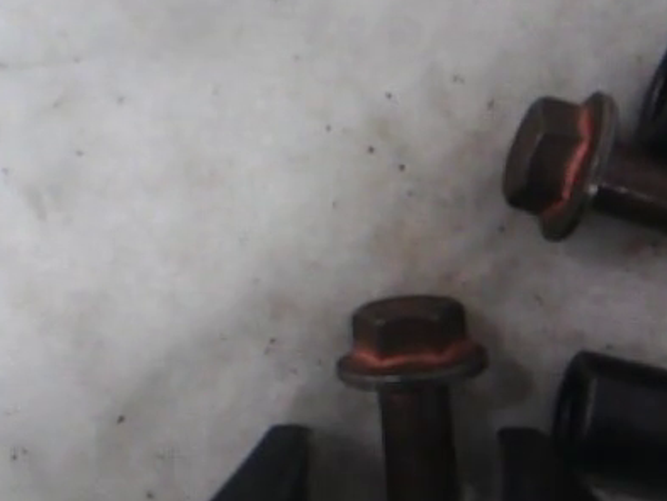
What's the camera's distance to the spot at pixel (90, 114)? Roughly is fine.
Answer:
0.12 metres
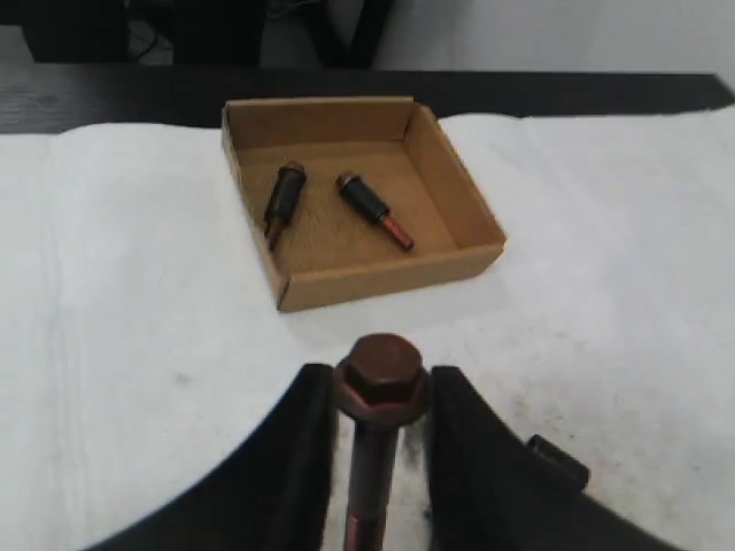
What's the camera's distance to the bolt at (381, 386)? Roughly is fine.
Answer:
0.11 metres
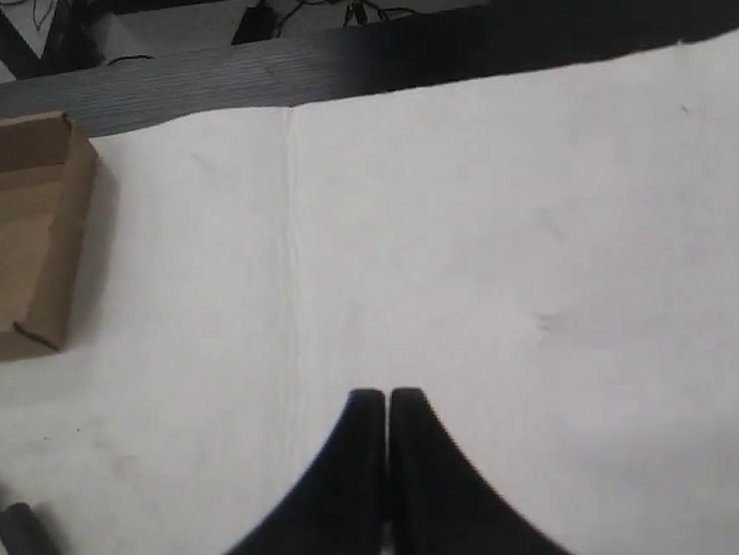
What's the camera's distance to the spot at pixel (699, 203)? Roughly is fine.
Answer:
0.35 metres
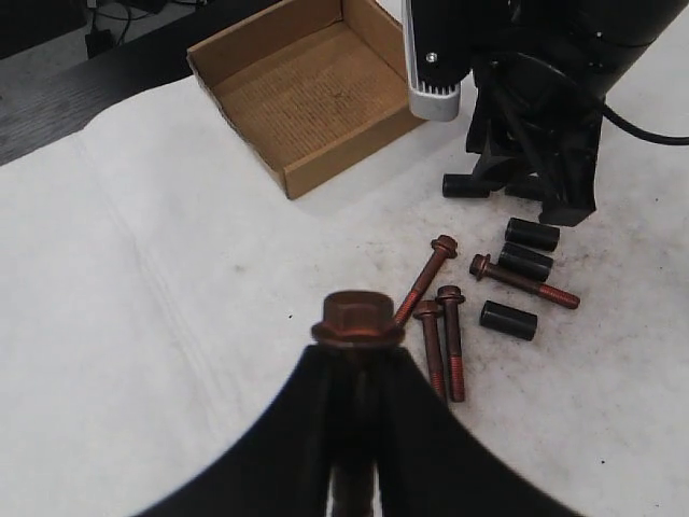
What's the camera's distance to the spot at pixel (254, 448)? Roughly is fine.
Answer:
0.08 metres
